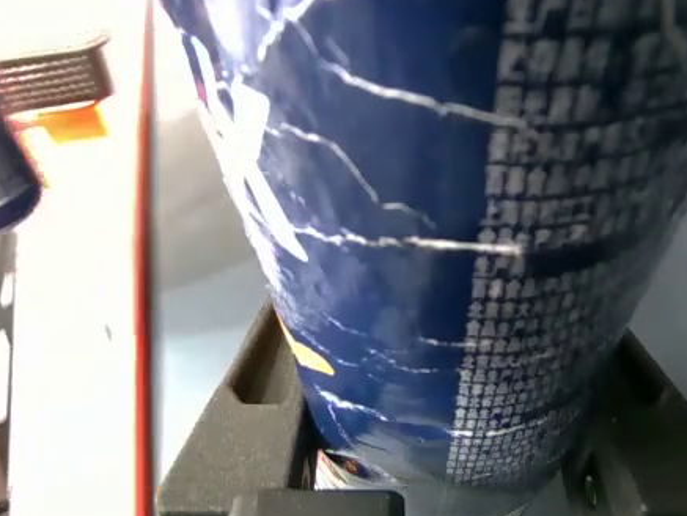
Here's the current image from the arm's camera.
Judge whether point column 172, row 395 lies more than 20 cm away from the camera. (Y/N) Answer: Y
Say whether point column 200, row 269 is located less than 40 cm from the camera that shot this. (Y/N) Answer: Y
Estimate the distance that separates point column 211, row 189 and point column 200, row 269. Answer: 6.5 cm
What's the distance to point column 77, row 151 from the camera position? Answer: 68.8 cm
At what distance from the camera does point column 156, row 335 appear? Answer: 26.7 cm
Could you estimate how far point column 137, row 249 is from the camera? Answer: 30.7 cm
